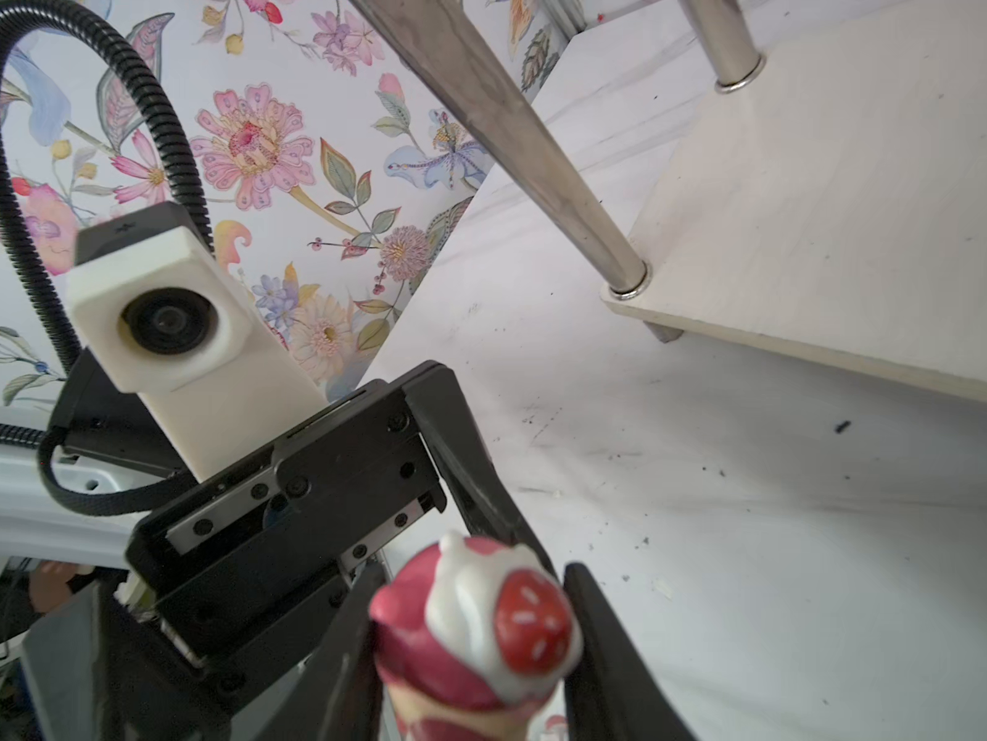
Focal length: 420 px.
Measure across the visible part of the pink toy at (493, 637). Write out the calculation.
Physical size ~ 3.5 cm
Edges: (375, 637), (581, 637)
Apparent size = 581 - 375 = 206 px
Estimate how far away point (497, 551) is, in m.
0.073
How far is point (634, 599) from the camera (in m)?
0.256
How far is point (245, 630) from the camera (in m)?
0.149
